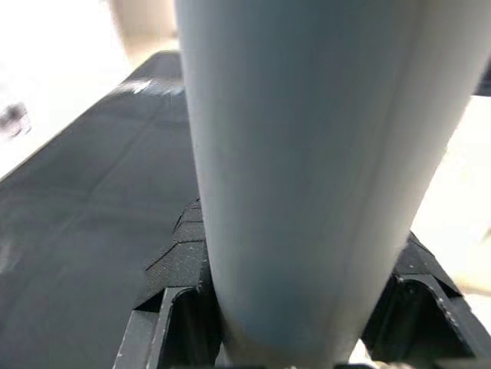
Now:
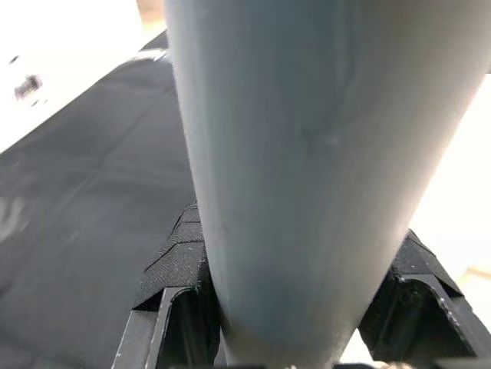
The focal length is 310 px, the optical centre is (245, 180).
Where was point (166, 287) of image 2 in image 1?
on the gripper
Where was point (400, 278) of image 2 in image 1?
on the gripper
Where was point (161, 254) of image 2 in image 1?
on the gripper
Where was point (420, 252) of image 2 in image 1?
on the gripper
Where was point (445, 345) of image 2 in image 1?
on the gripper
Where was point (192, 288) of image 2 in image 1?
on the gripper
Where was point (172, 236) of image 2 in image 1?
on the gripper
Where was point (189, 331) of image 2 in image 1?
on the gripper
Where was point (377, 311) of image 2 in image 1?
on the gripper
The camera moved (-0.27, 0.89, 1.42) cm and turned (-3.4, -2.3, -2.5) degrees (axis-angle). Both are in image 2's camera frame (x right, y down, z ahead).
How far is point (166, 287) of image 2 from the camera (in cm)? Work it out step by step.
Match in image 1: it moves with the camera, so can't triangulate
Estimated depth ≈ 6.0 cm
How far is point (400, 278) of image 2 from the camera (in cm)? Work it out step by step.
Match in image 1: it moves with the camera, so can't triangulate
Estimated depth ≈ 6.0 cm
